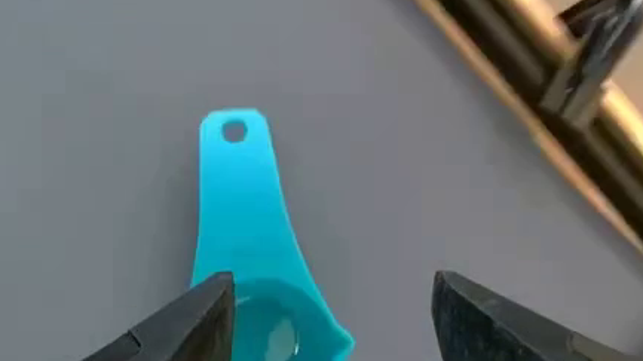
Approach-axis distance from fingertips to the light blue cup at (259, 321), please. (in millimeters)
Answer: 77 millimeters
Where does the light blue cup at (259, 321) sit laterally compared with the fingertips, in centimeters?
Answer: 2.7 centimeters left
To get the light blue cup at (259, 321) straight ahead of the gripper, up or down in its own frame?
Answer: down
